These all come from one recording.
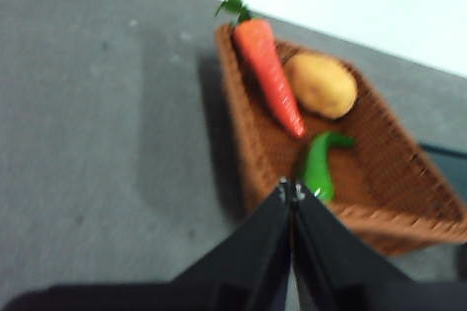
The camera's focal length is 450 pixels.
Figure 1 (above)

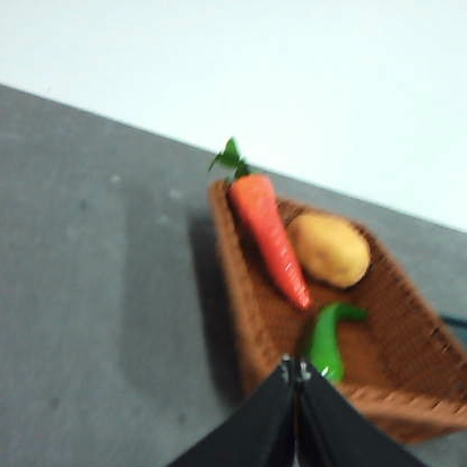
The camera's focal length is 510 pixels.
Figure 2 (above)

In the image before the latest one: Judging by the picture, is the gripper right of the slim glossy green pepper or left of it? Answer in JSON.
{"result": "left"}
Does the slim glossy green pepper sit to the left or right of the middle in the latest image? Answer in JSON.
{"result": "right"}
